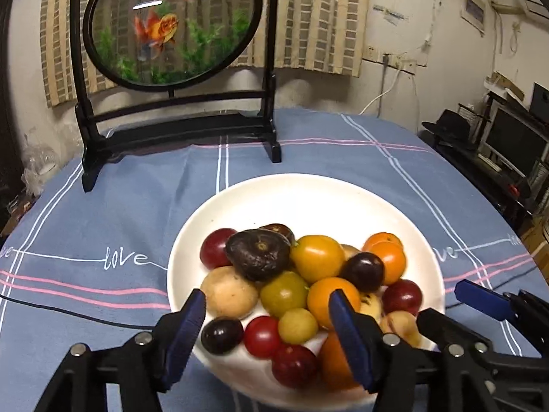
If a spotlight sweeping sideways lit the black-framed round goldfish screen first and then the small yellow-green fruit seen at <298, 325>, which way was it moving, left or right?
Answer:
right
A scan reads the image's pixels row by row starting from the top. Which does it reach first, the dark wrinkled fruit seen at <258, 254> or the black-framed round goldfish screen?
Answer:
the black-framed round goldfish screen
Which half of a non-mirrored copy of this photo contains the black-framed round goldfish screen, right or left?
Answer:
left
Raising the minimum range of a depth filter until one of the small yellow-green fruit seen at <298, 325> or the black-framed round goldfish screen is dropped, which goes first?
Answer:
the small yellow-green fruit
